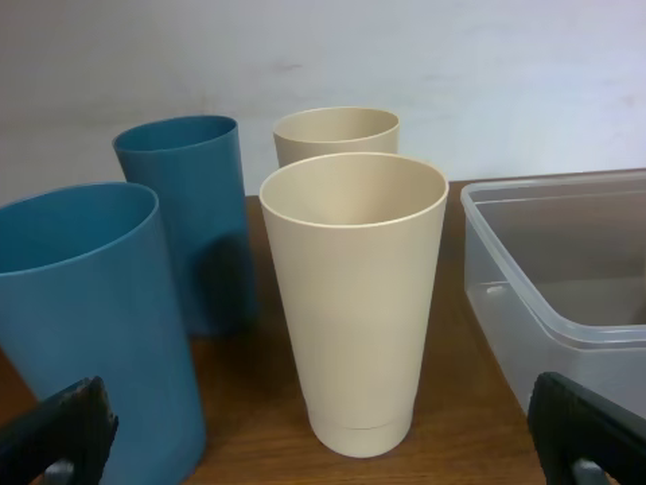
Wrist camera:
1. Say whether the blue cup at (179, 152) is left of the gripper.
Yep.
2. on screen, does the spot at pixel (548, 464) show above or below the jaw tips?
Below.
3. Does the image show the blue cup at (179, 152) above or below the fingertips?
Above.
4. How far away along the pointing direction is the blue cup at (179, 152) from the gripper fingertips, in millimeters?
About 208 millimeters.
